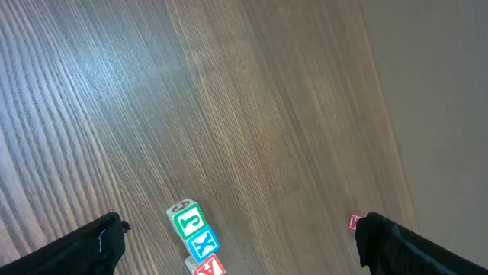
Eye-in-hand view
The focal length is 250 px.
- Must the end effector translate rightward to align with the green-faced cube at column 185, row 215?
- No
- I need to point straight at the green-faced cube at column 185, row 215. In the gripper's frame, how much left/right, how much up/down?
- Shift 2.4 in left and 4.4 in down.
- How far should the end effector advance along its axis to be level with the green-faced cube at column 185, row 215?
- The green-faced cube at column 185, row 215 is 4.9 in ahead.
